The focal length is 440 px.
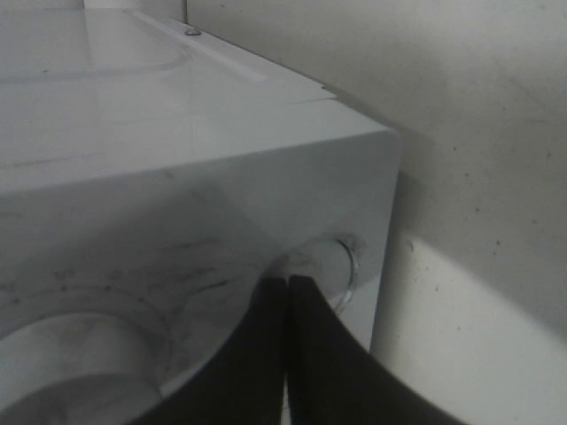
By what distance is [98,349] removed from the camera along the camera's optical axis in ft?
0.28

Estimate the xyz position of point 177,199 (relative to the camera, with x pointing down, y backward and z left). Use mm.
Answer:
(1, -94, 22)

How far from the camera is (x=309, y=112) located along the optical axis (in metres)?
0.13

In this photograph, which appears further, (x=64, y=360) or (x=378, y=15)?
(x=378, y=15)

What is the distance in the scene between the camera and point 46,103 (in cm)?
11.8

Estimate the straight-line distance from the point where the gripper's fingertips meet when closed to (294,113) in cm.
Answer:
5.4

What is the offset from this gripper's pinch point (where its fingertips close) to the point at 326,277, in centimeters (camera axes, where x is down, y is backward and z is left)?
(-0.8, -0.6, -1.2)

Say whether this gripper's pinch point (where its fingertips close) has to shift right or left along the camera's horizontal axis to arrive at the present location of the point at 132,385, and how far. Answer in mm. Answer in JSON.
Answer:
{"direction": "left", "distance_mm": 30}

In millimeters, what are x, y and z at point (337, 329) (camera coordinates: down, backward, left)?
(27, -89, -11)

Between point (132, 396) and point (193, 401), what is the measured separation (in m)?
0.03

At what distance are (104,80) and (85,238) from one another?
2.91 inches

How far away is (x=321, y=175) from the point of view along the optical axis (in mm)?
110

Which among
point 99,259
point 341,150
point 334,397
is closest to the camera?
point 334,397

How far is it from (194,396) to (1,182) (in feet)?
0.17

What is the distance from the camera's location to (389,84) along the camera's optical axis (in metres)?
0.15

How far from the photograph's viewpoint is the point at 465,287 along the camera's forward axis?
0.439ft

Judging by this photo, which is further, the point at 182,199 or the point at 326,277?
the point at 326,277

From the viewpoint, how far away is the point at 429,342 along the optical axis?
153 millimetres

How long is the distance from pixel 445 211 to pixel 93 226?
0.10m

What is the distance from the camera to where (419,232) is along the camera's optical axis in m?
0.15

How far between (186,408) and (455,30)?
0.370 ft

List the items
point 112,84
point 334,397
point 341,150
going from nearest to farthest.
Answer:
point 334,397, point 341,150, point 112,84

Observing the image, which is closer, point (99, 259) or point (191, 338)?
point (99, 259)

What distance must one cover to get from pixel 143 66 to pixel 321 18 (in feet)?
0.23

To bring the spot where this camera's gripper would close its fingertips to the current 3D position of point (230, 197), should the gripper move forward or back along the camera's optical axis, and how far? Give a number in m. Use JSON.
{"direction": "back", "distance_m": 0.021}

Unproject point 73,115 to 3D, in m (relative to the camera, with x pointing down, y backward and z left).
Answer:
(-0.020, -0.112, 0.052)

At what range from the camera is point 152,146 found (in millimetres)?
98
